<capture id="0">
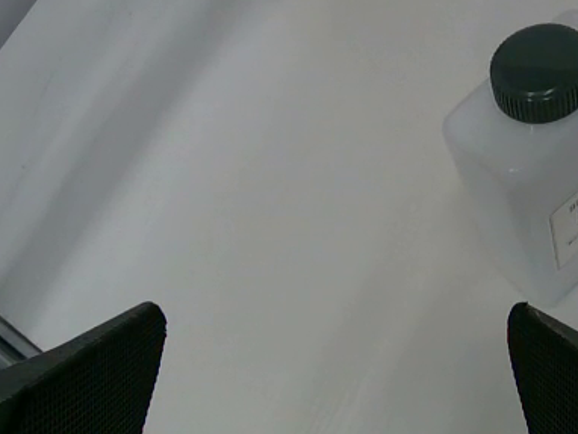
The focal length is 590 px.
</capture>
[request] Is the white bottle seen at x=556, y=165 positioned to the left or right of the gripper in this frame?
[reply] right
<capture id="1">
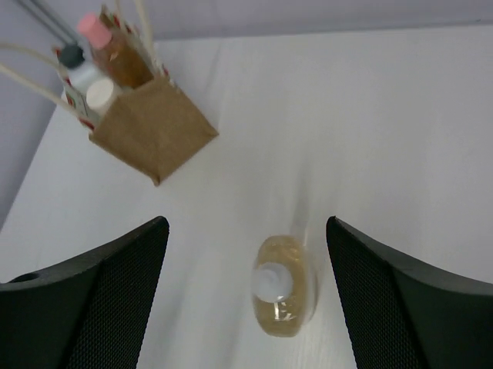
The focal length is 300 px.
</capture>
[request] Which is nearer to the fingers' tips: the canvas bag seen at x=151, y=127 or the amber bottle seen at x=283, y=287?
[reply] amber bottle
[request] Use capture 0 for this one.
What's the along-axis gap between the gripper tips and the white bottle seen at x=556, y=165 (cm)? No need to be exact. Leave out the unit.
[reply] 8
